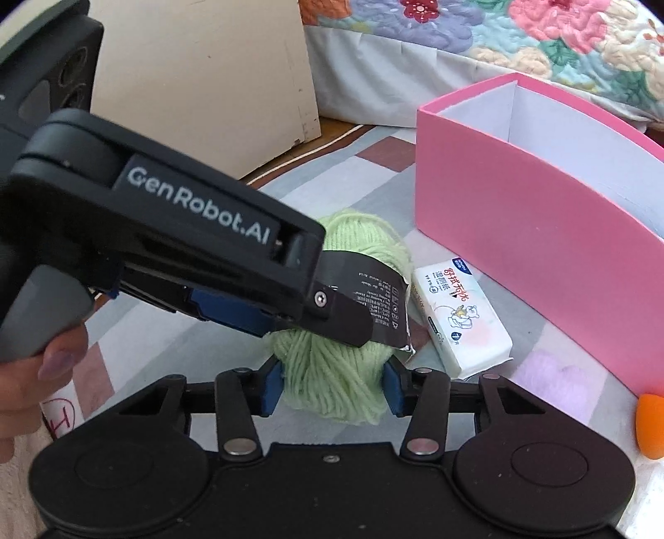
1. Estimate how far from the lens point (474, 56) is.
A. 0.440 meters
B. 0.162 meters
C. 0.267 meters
C.
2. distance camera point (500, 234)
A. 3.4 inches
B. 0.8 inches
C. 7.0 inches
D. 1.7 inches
C.
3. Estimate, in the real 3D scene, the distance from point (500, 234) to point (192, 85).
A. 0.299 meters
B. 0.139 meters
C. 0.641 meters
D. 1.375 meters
A.
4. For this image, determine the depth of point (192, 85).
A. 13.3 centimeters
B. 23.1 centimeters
B.
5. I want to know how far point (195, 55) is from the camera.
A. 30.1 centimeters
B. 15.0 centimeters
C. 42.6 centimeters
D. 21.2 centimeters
D.
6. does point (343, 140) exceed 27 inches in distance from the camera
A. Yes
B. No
B.
